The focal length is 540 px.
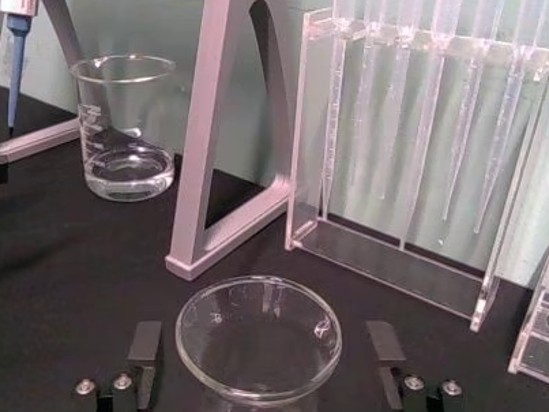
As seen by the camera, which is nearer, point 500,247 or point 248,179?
point 500,247

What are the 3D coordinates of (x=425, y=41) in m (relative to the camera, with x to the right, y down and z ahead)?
(0.092, -0.101, 0.328)

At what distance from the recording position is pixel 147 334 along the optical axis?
0.156 metres

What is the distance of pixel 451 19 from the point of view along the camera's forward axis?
31.5 centimetres

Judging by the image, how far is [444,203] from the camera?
424 mm

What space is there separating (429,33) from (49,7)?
0.394 metres

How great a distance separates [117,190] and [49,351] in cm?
18.5

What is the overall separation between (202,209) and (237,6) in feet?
0.465

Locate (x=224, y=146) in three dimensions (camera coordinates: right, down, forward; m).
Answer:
(-0.052, -0.061, 0.542)

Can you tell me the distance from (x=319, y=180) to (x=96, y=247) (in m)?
0.186

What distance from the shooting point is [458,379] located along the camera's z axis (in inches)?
13.10

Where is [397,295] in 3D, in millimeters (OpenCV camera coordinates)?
(86, 63, 393)

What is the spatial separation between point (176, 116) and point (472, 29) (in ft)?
1.062

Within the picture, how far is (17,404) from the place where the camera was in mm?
292

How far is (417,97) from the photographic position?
1.301 ft

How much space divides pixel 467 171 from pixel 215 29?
0.209m

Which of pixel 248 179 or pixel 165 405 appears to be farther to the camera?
pixel 248 179

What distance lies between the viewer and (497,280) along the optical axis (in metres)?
0.398

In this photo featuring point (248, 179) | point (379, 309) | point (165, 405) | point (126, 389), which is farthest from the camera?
point (248, 179)

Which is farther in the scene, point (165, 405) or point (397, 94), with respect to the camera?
point (397, 94)

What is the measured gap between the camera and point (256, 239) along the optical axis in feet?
1.458

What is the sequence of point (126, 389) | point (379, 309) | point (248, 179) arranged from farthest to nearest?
point (248, 179)
point (379, 309)
point (126, 389)

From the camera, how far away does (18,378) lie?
307 millimetres
